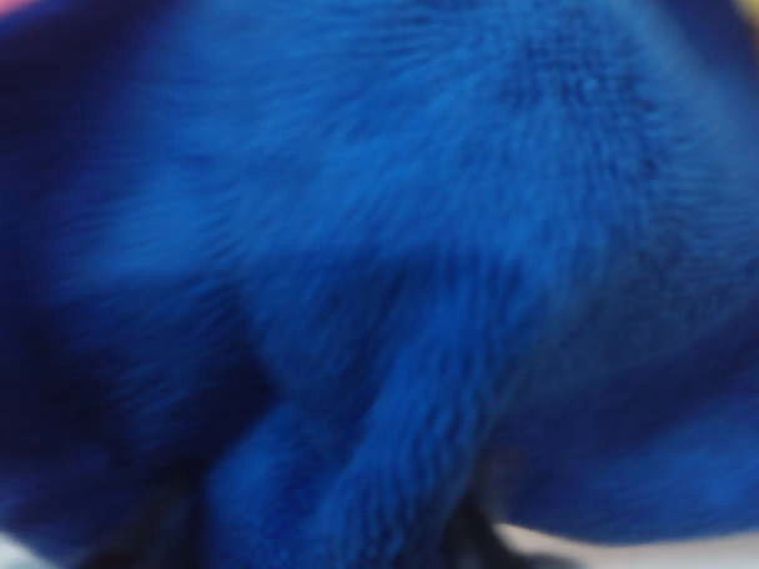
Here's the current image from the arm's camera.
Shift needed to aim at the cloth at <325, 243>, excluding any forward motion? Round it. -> 0 cm to the right; 4 cm up
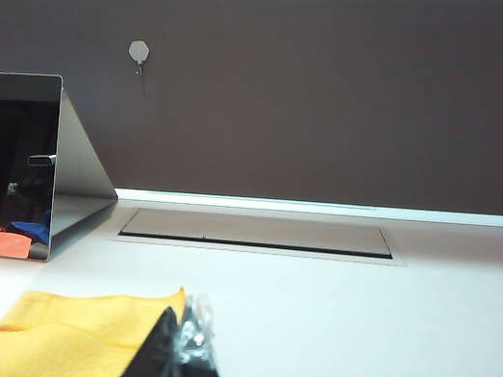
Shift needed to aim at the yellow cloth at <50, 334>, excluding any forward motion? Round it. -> 14 cm to the left; 24 cm down
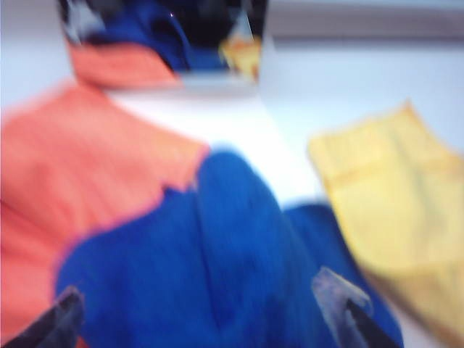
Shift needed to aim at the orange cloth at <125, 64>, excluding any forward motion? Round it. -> 11 cm to the left; 1 cm up
